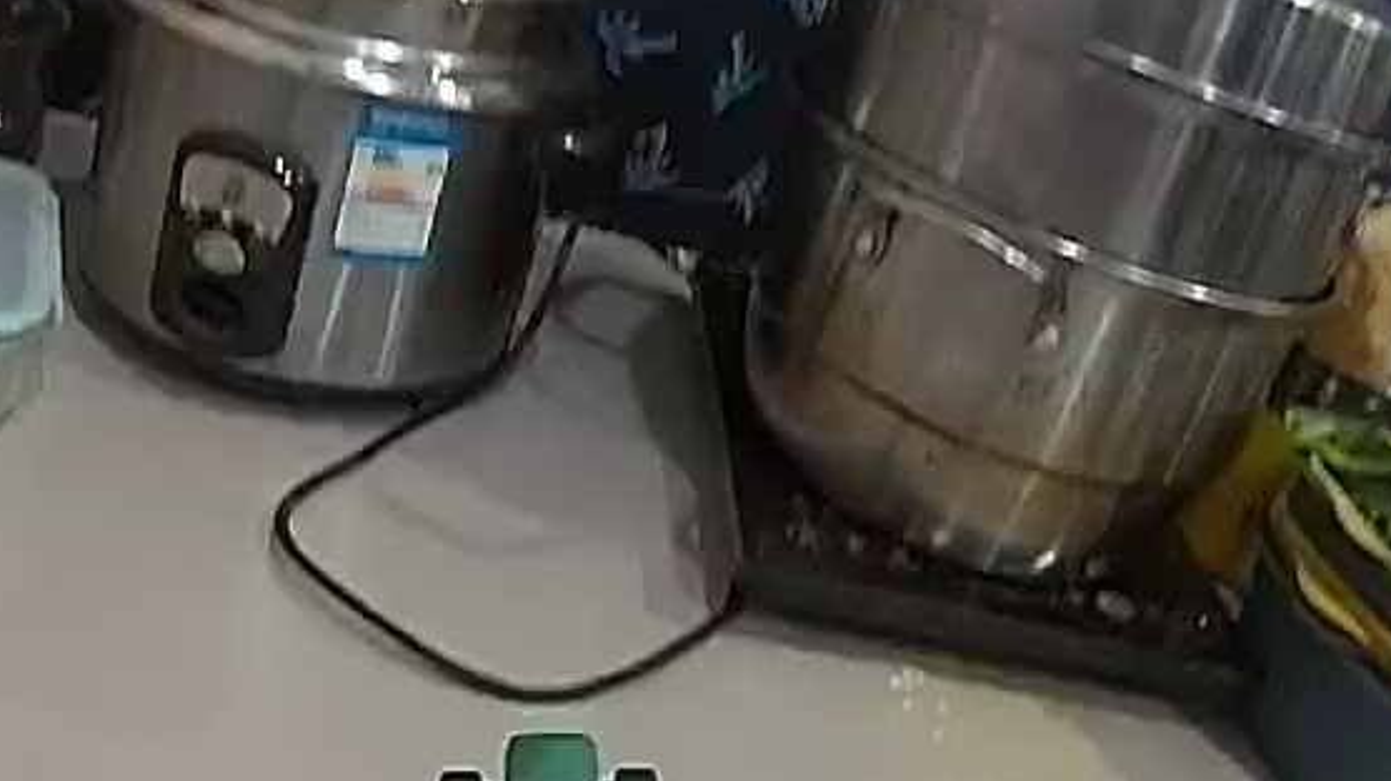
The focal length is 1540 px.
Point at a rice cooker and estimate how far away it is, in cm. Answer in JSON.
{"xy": [333, 118], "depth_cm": 68.2}
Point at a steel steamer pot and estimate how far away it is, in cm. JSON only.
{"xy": [1072, 193], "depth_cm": 61.3}
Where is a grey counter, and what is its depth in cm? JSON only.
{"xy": [96, 594], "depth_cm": 60.2}
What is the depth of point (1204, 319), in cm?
62.7
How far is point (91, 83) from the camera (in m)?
0.949
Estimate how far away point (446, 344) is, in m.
0.774
